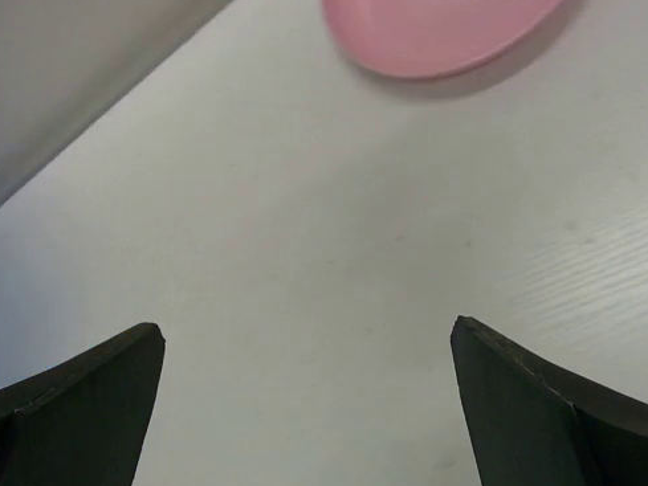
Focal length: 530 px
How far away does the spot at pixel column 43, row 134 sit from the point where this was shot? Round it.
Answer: 62 cm
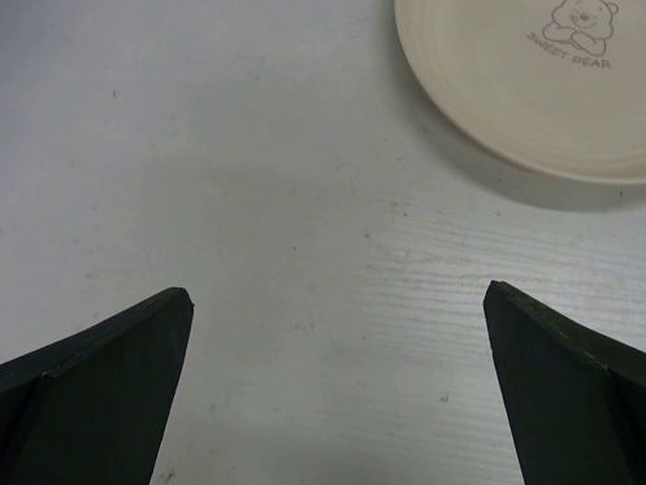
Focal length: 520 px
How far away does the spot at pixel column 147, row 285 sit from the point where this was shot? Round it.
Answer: 26 cm
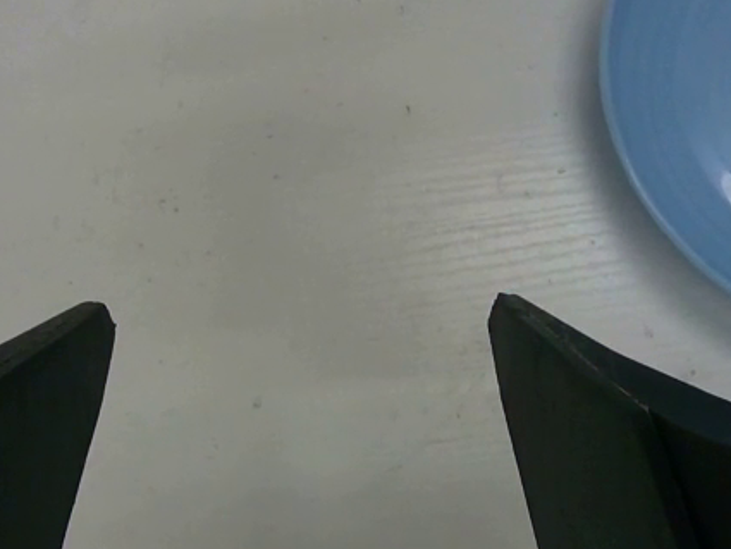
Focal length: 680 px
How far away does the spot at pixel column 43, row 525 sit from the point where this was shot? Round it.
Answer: 11 cm
